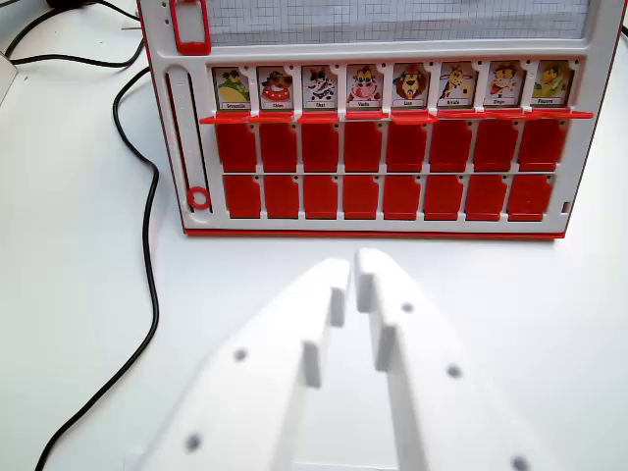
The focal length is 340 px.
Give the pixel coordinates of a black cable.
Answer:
(148, 255)

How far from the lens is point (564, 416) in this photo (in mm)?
211

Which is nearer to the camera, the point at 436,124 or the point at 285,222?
the point at 436,124

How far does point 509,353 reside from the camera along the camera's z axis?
232mm

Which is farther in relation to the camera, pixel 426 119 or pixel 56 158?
pixel 56 158

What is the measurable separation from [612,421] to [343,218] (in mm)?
218

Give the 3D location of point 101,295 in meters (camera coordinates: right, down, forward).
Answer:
(-0.165, 0.057, 0.265)

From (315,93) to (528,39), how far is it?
14.0 centimetres

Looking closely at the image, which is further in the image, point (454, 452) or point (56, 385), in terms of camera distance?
point (56, 385)

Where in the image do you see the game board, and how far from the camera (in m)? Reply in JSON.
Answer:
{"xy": [378, 147], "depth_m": 0.250}

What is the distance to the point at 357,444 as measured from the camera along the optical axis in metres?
0.206

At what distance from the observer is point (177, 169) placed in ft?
0.876

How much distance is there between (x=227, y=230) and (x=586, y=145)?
0.902 feet

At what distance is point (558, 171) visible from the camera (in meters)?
0.246

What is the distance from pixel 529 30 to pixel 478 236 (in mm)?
146

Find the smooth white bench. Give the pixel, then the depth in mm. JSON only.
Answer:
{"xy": [79, 324], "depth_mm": 253}

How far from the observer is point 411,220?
272 millimetres

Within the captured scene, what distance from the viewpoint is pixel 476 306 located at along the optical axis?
250 mm

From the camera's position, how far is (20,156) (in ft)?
1.099

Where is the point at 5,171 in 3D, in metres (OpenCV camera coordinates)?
(-0.300, -0.050, 0.327)
